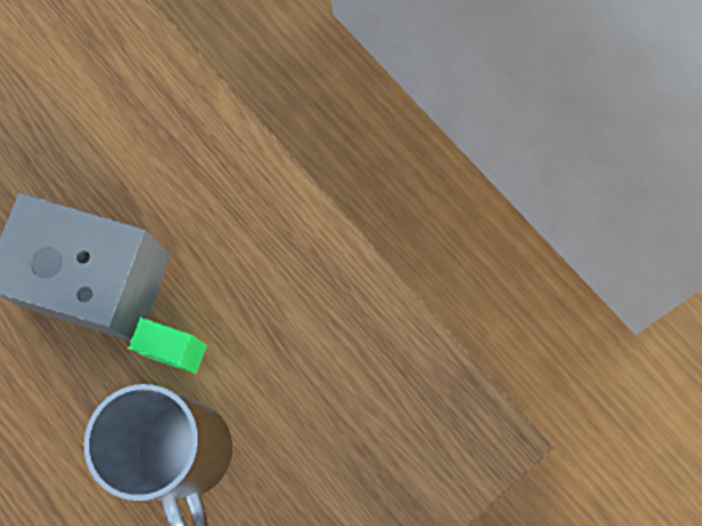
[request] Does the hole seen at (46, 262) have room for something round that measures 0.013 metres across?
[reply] yes
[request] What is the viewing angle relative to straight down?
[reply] 14 deg
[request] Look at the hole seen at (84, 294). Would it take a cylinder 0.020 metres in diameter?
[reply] no
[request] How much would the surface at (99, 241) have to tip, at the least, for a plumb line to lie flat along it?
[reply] 90 deg
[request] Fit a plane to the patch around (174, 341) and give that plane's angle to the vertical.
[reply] 90 deg
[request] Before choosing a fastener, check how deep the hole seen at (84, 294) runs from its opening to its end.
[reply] 0.006 metres
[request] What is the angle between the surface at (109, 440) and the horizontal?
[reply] 90 deg
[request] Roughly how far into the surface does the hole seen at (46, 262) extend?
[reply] 0.003 metres
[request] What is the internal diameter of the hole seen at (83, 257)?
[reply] 0.009 metres
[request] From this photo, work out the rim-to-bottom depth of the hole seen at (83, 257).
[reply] 0.014 metres
